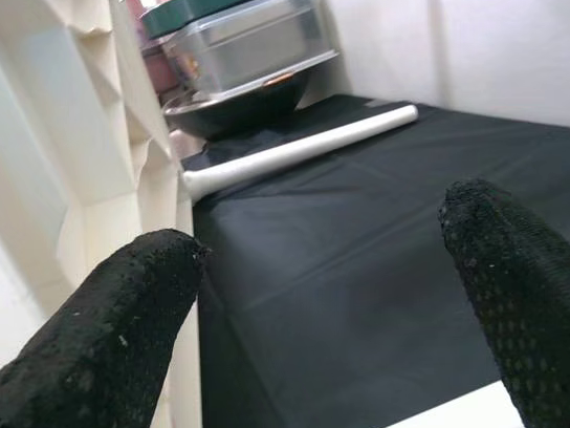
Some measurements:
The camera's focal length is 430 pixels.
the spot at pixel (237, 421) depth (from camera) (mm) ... 282
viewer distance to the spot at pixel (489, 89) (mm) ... 592
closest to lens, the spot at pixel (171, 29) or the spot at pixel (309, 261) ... spot at pixel (309, 261)
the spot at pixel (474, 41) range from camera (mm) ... 579
